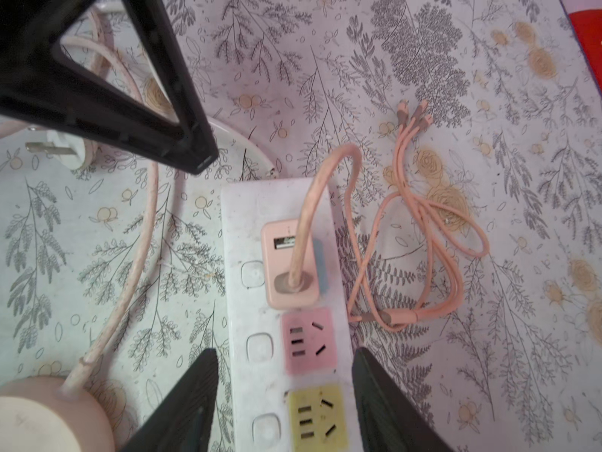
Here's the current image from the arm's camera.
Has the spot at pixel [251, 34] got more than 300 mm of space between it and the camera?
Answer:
No.
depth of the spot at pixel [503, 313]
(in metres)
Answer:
Around 0.231 m.
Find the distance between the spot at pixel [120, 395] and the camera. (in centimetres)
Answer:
Around 16.0 cm.
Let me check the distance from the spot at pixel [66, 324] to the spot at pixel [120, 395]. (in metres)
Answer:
Around 0.057 m.
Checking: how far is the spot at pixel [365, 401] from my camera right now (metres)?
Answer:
Around 0.084 m.
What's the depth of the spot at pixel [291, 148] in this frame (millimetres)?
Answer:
Around 220 mm.
